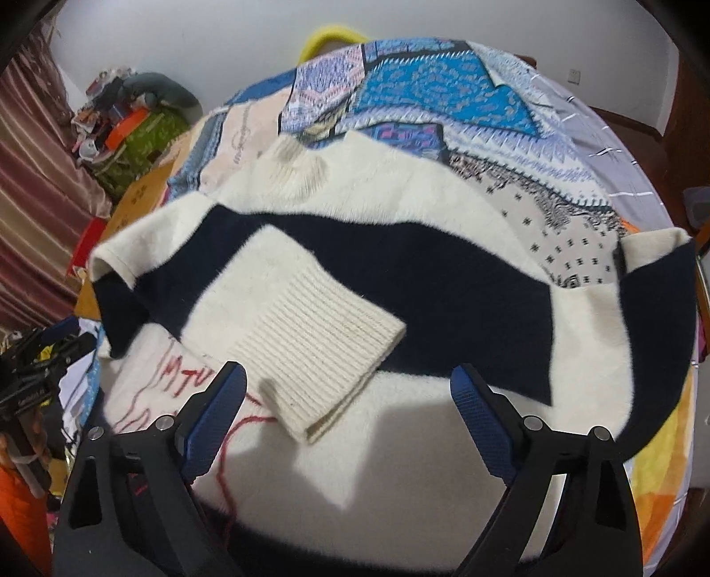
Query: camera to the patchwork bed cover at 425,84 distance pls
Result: Approx. 34.1 cm.
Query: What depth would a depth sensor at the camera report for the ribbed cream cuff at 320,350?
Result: Approx. 14.2 cm.
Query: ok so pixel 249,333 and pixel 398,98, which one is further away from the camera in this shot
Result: Pixel 398,98.
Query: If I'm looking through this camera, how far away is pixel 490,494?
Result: Approx. 9.2 cm.
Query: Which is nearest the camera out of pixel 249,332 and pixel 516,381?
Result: Pixel 516,381.
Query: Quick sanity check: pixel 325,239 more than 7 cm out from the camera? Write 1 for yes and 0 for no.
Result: 1
